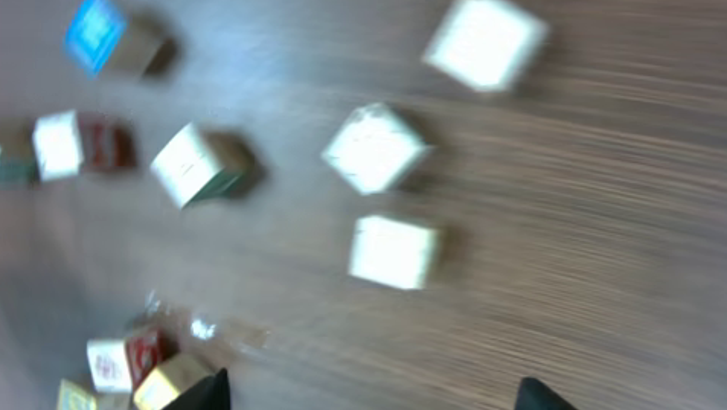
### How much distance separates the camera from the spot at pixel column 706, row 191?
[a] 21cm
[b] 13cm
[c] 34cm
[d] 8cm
a

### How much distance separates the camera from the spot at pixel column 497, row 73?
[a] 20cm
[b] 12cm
a

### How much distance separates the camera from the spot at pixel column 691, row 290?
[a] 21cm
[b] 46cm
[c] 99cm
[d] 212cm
a

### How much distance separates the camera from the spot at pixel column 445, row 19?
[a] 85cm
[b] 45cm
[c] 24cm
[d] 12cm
c

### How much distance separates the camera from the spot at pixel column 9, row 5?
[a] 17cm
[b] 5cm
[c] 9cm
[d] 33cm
d

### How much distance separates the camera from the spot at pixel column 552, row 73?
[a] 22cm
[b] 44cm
a

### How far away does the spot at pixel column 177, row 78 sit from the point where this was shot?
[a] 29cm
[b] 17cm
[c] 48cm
a

